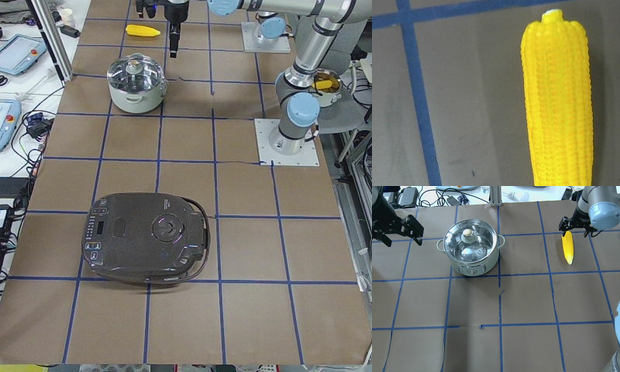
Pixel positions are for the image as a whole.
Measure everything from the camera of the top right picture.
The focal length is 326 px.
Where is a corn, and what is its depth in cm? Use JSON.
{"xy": [558, 133], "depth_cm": 22.4}
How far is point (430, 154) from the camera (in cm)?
26.2
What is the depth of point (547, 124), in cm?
22.4
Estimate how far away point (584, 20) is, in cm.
25.3
